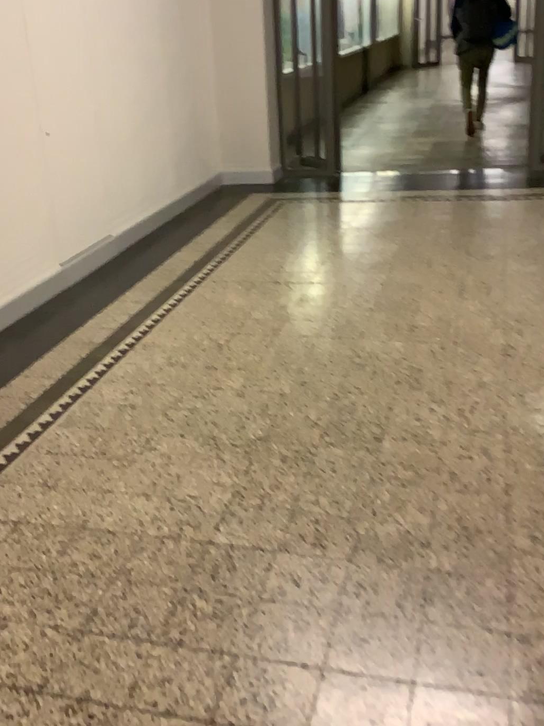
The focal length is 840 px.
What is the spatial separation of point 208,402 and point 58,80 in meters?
2.44

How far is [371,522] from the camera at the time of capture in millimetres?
2454

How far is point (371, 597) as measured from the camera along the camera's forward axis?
2149 mm

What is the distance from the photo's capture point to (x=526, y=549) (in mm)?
2297

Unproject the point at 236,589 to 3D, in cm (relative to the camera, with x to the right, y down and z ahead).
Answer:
(-9, 58, 220)

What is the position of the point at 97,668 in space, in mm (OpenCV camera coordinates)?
(-399, 695, 1959)

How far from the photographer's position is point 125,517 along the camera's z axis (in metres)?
2.52

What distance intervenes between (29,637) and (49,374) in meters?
1.64

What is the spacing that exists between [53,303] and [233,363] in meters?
1.33

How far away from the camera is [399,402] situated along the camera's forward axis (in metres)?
3.15

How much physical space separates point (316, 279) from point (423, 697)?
9.51 ft

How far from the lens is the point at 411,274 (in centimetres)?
451

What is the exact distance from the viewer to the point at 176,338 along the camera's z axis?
3831mm

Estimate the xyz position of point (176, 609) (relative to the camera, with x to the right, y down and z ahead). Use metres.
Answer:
(-0.24, 0.61, 2.14)

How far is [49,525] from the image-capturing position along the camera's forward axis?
2494 mm

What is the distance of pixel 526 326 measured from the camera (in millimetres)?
3785

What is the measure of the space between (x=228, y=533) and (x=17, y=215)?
258 cm
